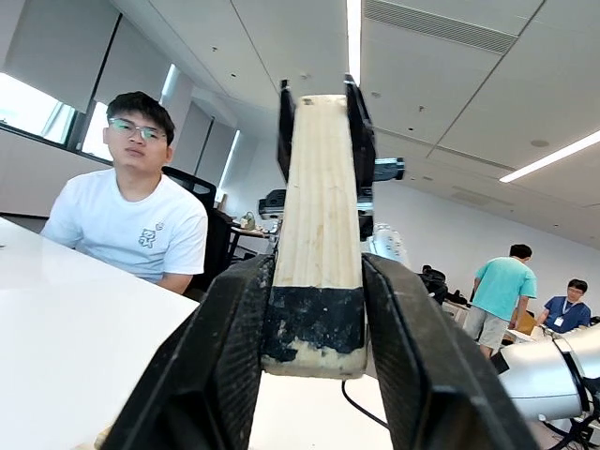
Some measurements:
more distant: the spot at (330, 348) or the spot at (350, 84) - the spot at (350, 84)
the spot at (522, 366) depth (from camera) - 0.259 meters
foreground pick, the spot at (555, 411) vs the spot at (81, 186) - the spot at (555, 411)
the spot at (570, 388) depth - 0.245 meters
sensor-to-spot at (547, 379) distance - 0.251 meters
